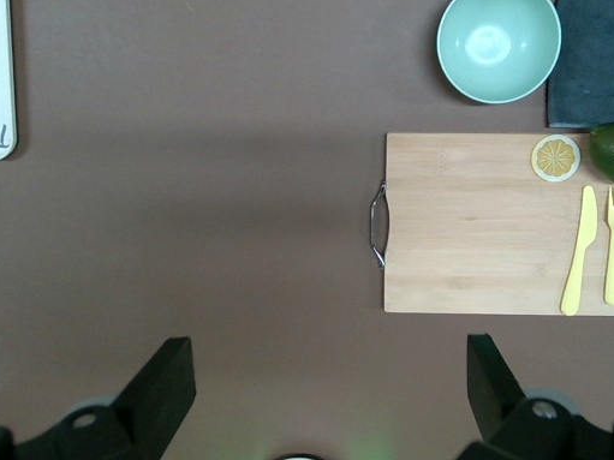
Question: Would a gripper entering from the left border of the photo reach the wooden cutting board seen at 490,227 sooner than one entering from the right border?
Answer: No

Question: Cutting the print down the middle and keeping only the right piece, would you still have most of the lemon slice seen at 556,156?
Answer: Yes

